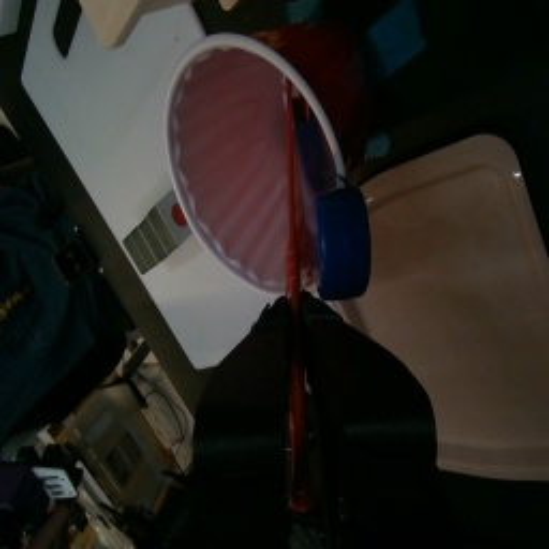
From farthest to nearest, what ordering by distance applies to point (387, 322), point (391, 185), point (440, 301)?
point (387, 322)
point (440, 301)
point (391, 185)

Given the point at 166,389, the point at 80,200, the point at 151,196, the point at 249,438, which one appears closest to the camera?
the point at 249,438

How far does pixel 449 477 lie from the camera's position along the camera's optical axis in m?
0.333

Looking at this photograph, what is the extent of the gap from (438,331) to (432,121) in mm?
125

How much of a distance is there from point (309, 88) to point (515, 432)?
10.79 inches

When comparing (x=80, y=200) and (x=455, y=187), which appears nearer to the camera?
(x=455, y=187)

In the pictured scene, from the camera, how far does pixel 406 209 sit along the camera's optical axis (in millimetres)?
235

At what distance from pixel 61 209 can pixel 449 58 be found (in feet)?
1.896

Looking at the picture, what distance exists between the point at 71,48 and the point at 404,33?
329mm

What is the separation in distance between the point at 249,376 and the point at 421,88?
18.0 cm

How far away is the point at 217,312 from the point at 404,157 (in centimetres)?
26.5

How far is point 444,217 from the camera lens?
22.3cm

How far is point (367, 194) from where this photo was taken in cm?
24.0

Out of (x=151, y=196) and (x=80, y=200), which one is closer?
(x=151, y=196)

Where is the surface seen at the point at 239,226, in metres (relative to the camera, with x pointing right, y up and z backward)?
(-0.023, 0.022, -0.206)

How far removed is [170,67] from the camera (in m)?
0.287

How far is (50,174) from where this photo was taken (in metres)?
0.484

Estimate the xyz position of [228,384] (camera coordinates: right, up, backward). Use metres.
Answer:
(-0.012, -0.020, -0.082)

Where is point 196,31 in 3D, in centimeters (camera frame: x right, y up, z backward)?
(-6.3, 14.2, -25.9)

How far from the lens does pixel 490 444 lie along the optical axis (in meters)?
0.287

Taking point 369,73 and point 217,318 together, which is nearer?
point 369,73

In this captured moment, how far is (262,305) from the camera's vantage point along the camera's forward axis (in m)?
0.363

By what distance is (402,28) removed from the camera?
190 mm
